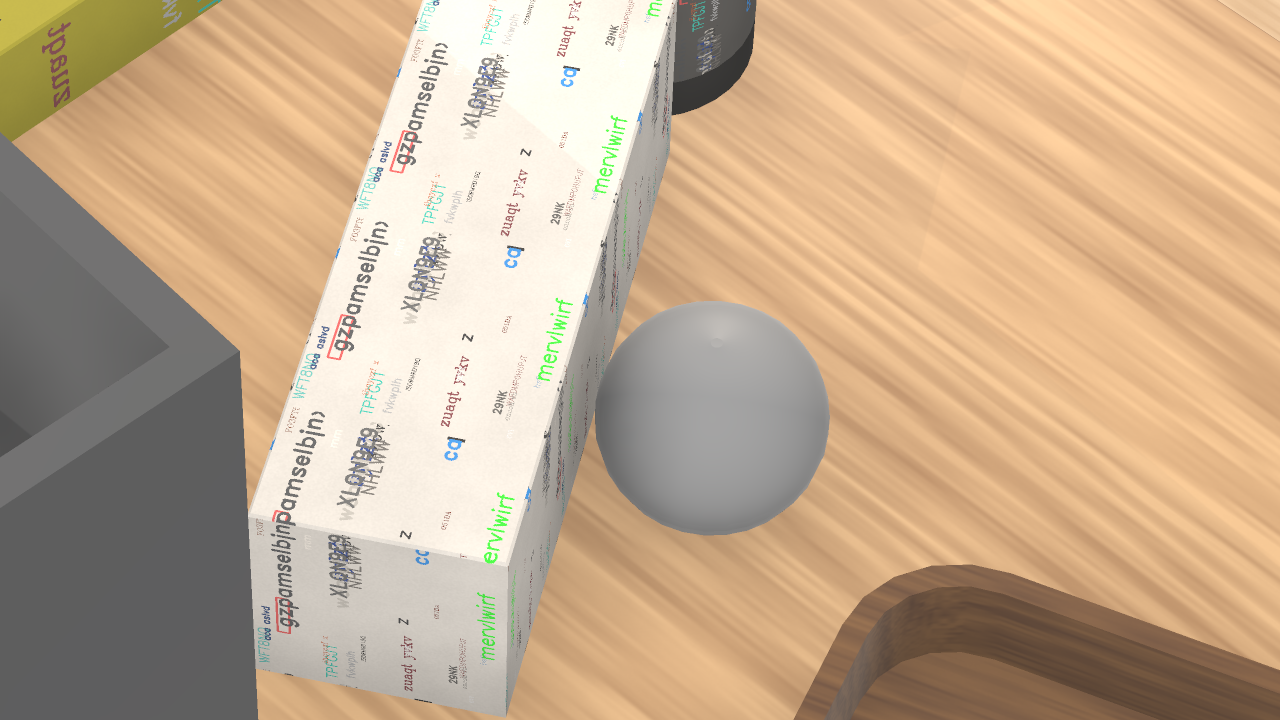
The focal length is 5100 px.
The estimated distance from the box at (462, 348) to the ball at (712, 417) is 0.07 meters.
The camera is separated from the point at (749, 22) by 1.56 meters.
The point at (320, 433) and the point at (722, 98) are 0.23 meters apart.
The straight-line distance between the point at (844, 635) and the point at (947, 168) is 0.21 meters.
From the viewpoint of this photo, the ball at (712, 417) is 1.41 meters away.
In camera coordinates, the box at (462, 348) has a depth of 1.41 meters.
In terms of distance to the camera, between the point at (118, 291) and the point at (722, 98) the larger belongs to the point at (722, 98).
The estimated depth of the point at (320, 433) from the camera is 1.39 meters.
